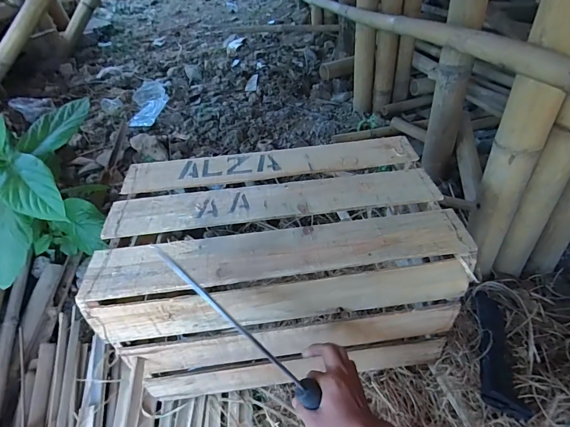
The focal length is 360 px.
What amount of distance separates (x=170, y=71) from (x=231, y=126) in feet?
2.30

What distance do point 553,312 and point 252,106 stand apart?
136.1 cm

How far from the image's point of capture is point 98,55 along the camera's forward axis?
217.4 centimetres

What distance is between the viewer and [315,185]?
25.82 inches

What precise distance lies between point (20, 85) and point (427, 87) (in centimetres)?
204.5

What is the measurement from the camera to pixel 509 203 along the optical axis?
74.8 cm

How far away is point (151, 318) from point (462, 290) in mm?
487

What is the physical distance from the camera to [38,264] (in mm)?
1011

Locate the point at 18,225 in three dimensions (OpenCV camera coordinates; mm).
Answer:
(-593, 28, 807)

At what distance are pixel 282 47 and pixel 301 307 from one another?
1.96 metres

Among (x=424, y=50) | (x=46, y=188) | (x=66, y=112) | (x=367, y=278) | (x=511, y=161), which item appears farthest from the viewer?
(x=424, y=50)

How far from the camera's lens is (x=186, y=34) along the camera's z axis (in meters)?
2.47

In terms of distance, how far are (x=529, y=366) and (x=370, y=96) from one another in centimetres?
116.7

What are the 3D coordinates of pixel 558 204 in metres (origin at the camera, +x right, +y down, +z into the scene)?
(0.595, -0.019, 0.769)

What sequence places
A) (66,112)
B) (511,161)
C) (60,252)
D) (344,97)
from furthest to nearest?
(344,97)
(60,252)
(66,112)
(511,161)

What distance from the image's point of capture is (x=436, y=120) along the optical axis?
3.742 ft

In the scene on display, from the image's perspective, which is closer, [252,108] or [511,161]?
[511,161]

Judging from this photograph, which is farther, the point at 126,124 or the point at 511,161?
the point at 126,124

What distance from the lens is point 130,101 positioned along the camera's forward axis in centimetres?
170.7

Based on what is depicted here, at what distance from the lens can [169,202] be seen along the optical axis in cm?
65.4

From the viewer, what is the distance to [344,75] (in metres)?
1.78

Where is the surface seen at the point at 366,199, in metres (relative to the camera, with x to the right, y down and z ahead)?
(0.142, -0.025, 0.622)

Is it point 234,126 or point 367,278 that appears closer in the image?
point 367,278
